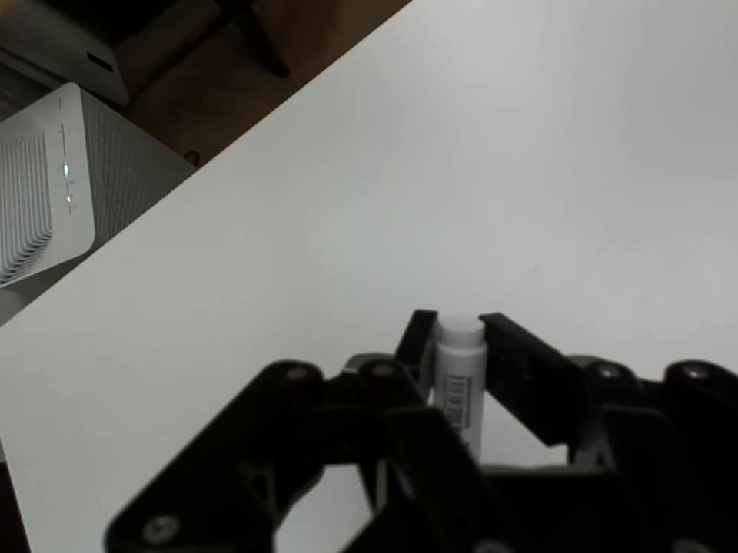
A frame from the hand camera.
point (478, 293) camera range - 459 millimetres.
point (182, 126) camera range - 1632 millimetres.
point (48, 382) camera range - 591 millimetres.
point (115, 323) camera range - 579 millimetres.
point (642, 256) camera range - 424 millimetres.
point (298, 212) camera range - 536 millimetres.
